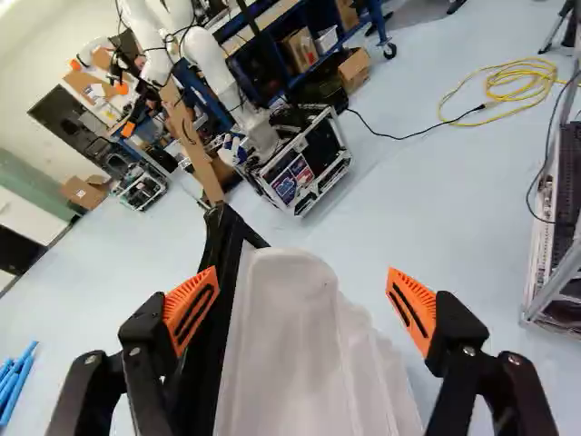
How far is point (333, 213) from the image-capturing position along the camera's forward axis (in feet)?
4.311

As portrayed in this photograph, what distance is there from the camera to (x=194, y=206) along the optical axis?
234.4 centimetres

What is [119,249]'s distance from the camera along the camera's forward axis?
2.634m

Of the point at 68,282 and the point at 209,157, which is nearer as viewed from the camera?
the point at 209,157

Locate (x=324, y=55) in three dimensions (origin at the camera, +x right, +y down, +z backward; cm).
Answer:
(22.0, -152.5, -190.4)

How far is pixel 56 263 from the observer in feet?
12.071

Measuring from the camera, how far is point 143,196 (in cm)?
294.6

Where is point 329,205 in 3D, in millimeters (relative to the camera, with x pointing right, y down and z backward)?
(192, -138, -1370)

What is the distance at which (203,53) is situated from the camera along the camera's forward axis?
2.958 ft

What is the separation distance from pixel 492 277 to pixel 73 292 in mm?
3890

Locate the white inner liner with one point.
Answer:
(290, 345)

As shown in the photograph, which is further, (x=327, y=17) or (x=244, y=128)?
(x=327, y=17)

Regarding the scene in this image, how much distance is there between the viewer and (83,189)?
452.4 centimetres

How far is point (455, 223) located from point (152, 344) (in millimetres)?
1125

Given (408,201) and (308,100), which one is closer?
(408,201)

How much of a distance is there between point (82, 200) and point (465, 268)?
6.544 meters

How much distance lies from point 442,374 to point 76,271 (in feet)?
13.919

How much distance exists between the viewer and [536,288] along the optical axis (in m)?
0.666
